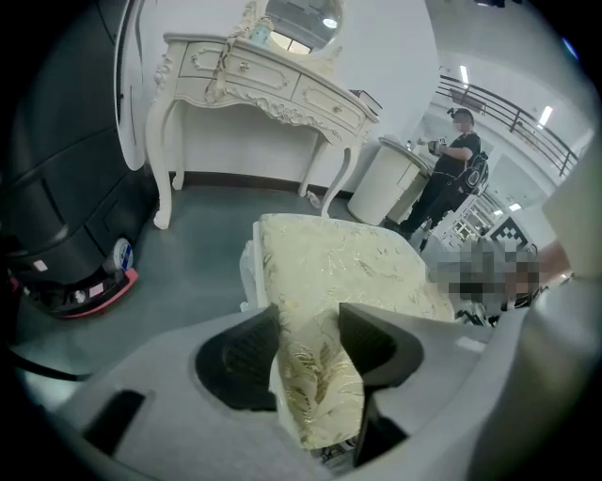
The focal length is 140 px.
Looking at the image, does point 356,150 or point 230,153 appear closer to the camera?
point 356,150

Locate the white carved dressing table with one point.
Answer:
[264, 80]

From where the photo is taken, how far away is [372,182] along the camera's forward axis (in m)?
1.145

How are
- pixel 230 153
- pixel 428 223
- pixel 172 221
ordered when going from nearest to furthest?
pixel 172 221, pixel 230 153, pixel 428 223

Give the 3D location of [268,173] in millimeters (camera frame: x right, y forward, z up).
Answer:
(-273, 1016, 509)

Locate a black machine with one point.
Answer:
(56, 224)

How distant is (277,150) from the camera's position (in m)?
0.914

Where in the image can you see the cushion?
[339,268]

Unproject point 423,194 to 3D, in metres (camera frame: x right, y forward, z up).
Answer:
(1.266, 1.215, 0.474)

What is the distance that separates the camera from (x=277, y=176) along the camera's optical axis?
1.066 metres

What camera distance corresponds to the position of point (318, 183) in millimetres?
1296

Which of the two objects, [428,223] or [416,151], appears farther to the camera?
[428,223]

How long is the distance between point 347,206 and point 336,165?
42.7 cm

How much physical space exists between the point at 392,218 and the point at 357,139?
4.712 feet

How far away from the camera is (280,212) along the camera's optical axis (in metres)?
0.943

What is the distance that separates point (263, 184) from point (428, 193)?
160.1 centimetres

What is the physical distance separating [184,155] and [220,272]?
781 mm

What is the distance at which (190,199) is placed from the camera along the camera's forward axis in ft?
2.297

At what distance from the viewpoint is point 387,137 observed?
942 mm

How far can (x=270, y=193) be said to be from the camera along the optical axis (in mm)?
1066
